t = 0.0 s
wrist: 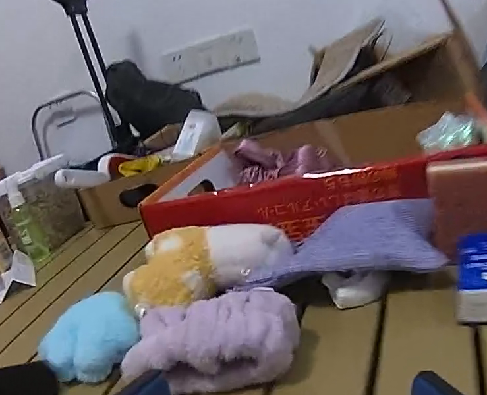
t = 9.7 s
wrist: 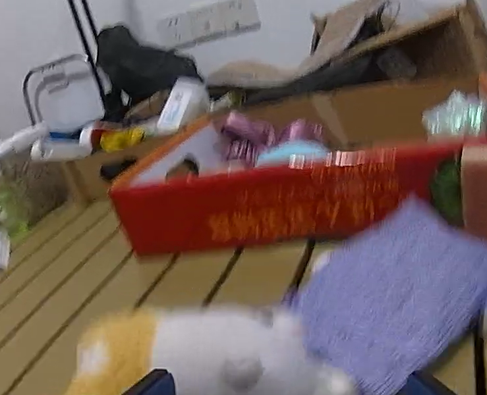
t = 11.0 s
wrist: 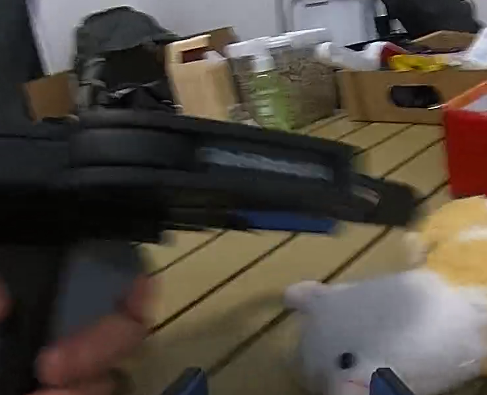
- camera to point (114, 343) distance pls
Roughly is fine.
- The photo places point (114, 343) at a depth of 0.14 m.
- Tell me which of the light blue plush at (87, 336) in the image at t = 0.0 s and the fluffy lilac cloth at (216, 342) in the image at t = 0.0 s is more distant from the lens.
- Between the light blue plush at (87, 336) in the image at t = 0.0 s and the fluffy lilac cloth at (216, 342) in the image at t = 0.0 s, the object deeper in the scene is the light blue plush.
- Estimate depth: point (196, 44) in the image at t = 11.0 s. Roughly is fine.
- From where the picture was taken, point (196, 44) in the image at t = 11.0 s is about 0.64 m away.
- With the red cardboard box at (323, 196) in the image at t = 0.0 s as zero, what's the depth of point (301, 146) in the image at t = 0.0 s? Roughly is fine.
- The distance from the camera to point (301, 146) in the image at t = 0.0 s exceeds that to the red cardboard box at (323, 196) in the image at t = 0.0 s by 0.23 m.
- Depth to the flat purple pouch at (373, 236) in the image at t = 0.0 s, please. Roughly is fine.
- The flat purple pouch at (373, 236) in the image at t = 0.0 s appears at a camera distance of 0.32 m.
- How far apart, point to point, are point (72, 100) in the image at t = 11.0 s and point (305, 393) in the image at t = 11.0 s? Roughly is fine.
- The real-world distance between point (72, 100) in the image at t = 11.0 s and point (305, 393) in the image at t = 11.0 s is approximately 1.75 m.
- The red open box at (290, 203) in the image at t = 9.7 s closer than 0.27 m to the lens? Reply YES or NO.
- NO.
